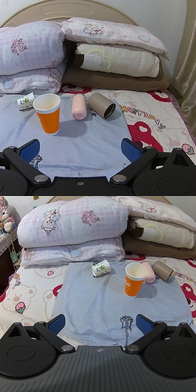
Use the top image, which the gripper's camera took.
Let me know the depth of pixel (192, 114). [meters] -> 0.920
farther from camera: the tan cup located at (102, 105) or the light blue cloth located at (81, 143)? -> tan cup
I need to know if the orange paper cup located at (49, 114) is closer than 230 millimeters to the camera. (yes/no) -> No
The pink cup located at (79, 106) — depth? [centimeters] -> 51.8
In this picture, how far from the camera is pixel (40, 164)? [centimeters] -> 34.1
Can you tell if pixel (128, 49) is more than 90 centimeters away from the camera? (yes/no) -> No
